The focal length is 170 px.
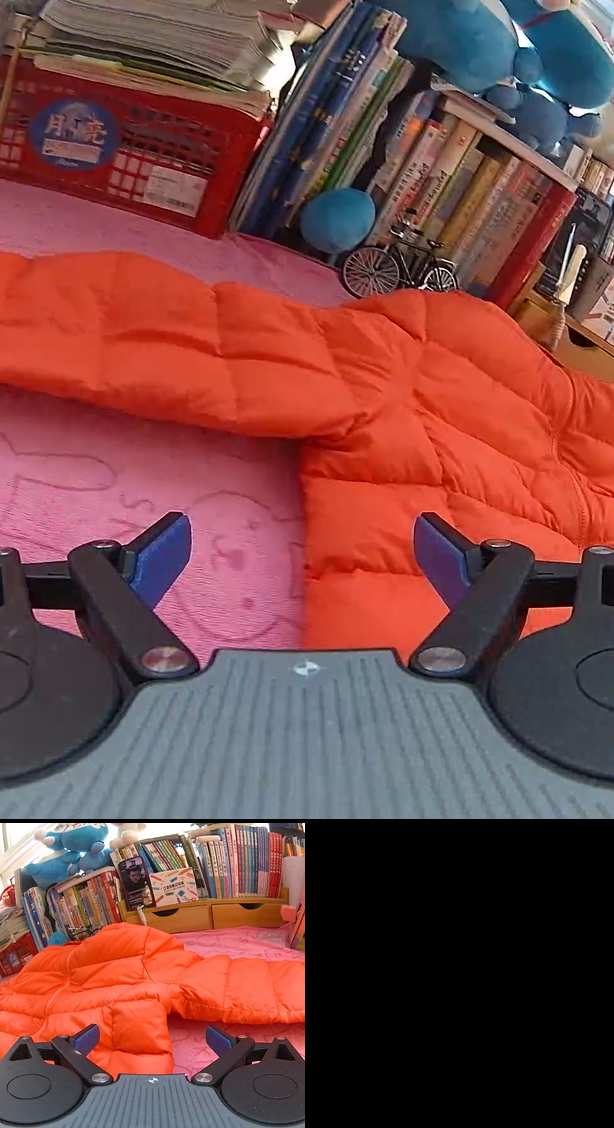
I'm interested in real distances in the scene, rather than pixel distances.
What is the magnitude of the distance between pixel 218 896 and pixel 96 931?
0.378 meters

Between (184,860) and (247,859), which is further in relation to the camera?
(184,860)

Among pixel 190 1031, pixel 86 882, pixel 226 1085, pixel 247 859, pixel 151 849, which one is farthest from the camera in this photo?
pixel 86 882

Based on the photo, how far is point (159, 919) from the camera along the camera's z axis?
458mm

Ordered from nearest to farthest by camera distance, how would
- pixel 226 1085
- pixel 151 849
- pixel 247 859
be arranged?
pixel 226 1085 → pixel 247 859 → pixel 151 849

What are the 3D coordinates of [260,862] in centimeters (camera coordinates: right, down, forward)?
(29.7, -32.0, 34.8)

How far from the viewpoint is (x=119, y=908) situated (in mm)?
470

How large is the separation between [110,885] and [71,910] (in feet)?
0.577

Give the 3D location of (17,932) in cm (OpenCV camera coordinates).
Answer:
(-49.2, -16.5, 49.0)

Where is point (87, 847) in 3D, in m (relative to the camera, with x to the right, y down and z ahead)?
(-0.194, -0.391, 0.401)

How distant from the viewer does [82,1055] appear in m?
0.069

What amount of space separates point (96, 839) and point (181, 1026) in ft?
1.776

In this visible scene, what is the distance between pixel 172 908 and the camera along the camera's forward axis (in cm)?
43.9

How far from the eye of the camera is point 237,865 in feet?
1.205

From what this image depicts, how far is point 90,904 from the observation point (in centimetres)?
51.4

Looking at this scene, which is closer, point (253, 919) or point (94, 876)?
point (253, 919)

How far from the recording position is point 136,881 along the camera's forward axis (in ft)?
1.472

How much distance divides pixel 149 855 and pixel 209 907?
0.234m

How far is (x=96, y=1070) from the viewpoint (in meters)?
0.059

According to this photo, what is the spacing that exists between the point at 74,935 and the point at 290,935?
0.613 metres

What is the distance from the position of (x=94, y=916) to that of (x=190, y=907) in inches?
12.05

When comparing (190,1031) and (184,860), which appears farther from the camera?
(184,860)

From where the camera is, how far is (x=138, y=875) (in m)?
0.442
